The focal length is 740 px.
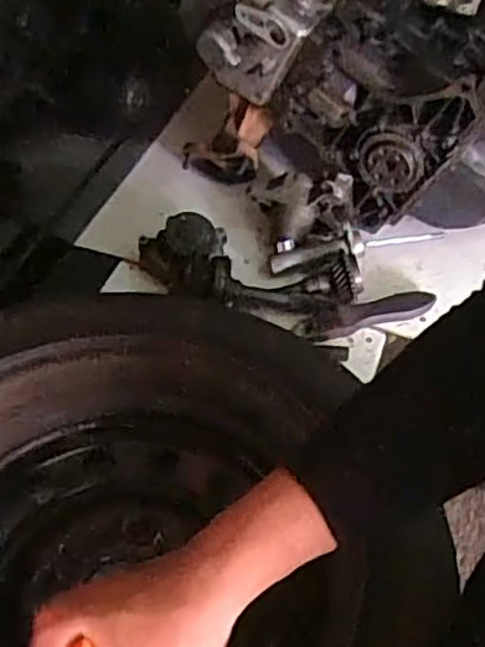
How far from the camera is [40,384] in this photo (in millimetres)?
662

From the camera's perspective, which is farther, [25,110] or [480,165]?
[25,110]

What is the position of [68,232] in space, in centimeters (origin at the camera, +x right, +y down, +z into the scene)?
(-22.7, -11.9, 101.7)

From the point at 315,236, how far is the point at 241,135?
7.06 inches

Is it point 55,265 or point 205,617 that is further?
point 55,265

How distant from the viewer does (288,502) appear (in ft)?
1.217

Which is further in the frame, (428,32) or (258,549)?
(428,32)

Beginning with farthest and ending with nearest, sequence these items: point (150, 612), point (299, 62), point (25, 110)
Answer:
1. point (25, 110)
2. point (299, 62)
3. point (150, 612)

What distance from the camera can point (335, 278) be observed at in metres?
0.932

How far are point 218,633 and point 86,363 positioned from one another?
356 millimetres

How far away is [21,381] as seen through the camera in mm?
653

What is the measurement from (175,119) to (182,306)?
0.471 m

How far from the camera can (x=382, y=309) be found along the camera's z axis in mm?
919

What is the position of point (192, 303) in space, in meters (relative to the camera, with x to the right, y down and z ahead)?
(-0.047, -0.019, 0.737)

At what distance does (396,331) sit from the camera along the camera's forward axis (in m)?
0.910

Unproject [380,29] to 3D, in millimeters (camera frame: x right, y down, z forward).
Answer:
(173, -365, 930)

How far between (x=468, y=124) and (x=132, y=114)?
0.473 m

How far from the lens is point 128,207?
1052 mm

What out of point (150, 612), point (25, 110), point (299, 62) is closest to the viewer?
point (150, 612)

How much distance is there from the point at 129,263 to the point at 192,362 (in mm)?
328

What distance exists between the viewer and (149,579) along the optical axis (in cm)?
36.4

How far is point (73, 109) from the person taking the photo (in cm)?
105.6

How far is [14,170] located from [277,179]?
343mm
